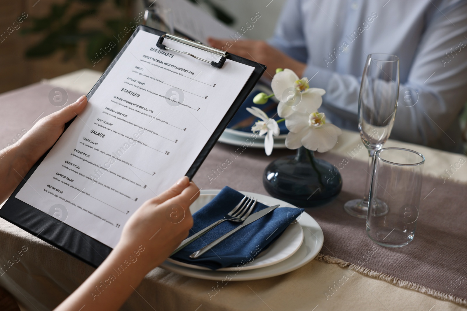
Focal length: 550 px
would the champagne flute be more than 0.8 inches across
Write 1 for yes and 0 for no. 1
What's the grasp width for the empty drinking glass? 2.6 inches
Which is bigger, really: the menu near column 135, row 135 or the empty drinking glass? the menu
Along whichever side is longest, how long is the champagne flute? 9.2 inches
